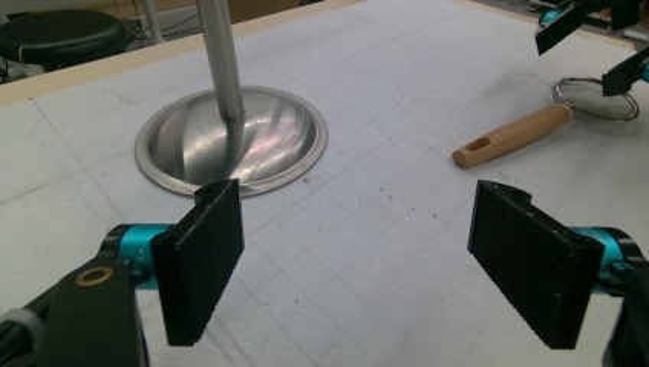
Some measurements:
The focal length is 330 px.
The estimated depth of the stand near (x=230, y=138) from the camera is 26 cm.
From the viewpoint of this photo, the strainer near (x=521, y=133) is 26 cm away.
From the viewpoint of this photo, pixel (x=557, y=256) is 7 cm away.
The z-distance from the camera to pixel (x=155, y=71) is 34 cm.
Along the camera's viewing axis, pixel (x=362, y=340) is 16 cm out.
